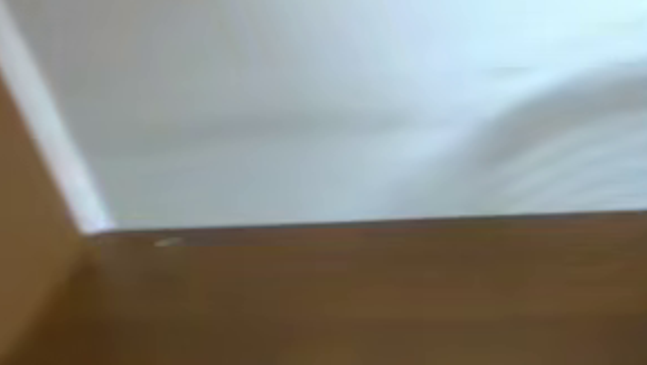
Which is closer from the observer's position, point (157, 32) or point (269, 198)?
point (157, 32)

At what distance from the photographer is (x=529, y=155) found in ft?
2.38

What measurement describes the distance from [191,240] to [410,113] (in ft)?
1.01

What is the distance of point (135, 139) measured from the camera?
2.707 ft

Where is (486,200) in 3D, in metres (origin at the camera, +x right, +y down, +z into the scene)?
(0.175, 0.019, 0.769)

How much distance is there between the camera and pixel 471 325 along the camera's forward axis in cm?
65.2

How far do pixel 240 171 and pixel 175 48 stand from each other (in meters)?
0.15

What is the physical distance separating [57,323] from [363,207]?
353 millimetres

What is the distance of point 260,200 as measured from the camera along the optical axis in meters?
0.84

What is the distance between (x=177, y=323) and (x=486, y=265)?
1.038 feet

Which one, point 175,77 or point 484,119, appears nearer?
point 484,119

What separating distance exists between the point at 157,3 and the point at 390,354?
0.40 m

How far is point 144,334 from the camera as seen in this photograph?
29.07 inches

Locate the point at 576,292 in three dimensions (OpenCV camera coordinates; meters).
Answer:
(0.233, 0.101, 0.657)

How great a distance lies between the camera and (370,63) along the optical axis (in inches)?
27.82

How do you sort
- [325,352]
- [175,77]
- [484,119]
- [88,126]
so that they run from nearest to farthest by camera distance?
[325,352], [484,119], [175,77], [88,126]

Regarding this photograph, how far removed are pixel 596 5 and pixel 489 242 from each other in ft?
0.84

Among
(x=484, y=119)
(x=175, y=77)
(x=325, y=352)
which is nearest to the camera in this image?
(x=325, y=352)

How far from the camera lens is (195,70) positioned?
0.76m

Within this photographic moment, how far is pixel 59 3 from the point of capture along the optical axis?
746 mm

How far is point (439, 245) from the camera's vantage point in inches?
29.74

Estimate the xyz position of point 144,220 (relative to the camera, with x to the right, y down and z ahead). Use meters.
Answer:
(-0.217, 0.046, 0.894)

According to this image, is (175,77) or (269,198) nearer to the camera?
(175,77)
